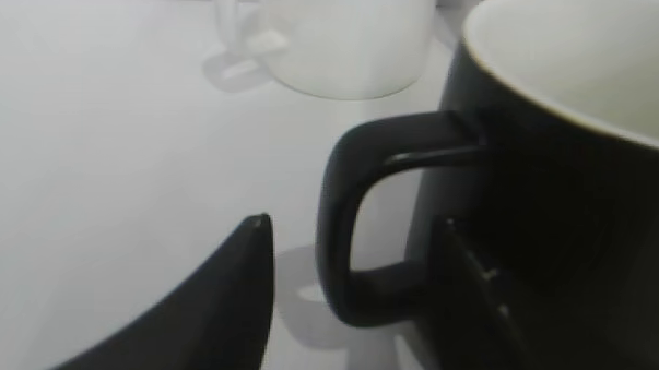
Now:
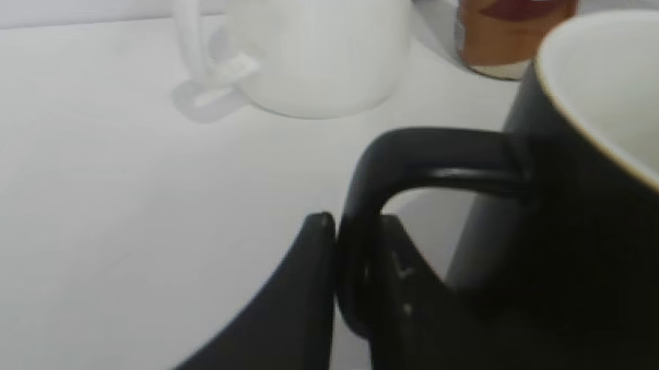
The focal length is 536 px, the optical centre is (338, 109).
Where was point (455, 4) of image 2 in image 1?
hidden
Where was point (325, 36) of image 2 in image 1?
[350, 19]
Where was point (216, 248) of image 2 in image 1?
[231, 198]
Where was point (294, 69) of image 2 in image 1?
[318, 48]
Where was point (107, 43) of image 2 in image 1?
[145, 16]
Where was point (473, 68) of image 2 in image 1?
hidden
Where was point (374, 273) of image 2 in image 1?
on the gripper
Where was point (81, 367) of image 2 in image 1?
[98, 284]
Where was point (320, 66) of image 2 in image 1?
[343, 47]
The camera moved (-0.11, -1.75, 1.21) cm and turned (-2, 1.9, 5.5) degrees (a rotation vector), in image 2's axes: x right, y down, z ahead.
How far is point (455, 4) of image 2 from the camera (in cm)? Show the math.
Match in image 1: hidden, so can't triangulate
Depth by eye ≈ 34.7 cm
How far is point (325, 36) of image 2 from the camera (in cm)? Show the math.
Match in image 1: (350, 19)
Lens distortion: small
Corrected for the turn = (350, 19) rotated by (2, -1.9, -5.5) degrees = (323, 0)
Shift in y = 0 − 36 = -36 px
Pixels from centre = 0 − 109 = -109 px
Depth = (focal length × move down − pixels from centre × move ahead) / shift = (536 × (-1.75) − (-109) × 1.21) / (-36) = (-938 − (-131.89)) / (-36) = -806.11 / (-36) = 22.4 cm
